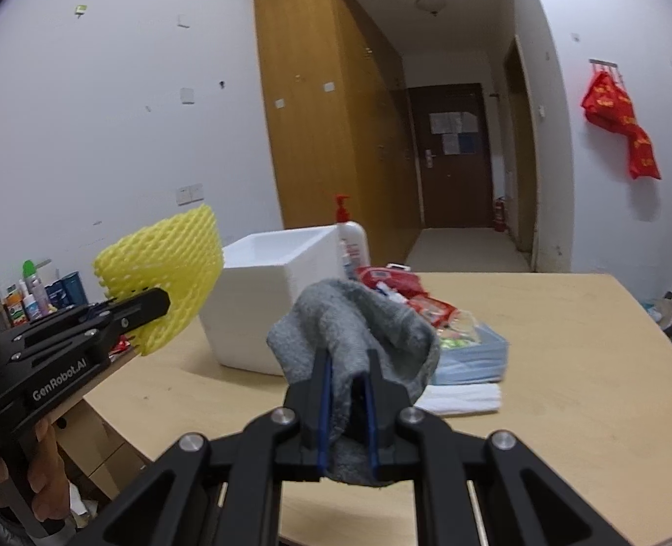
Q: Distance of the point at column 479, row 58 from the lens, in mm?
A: 2940 mm
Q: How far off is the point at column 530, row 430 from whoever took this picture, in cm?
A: 22.1 cm
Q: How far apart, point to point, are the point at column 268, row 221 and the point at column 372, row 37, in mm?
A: 1994 mm
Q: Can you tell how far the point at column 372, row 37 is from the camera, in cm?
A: 212.8 cm
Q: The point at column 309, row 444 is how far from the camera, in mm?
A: 67 mm
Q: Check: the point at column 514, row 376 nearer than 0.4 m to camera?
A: yes
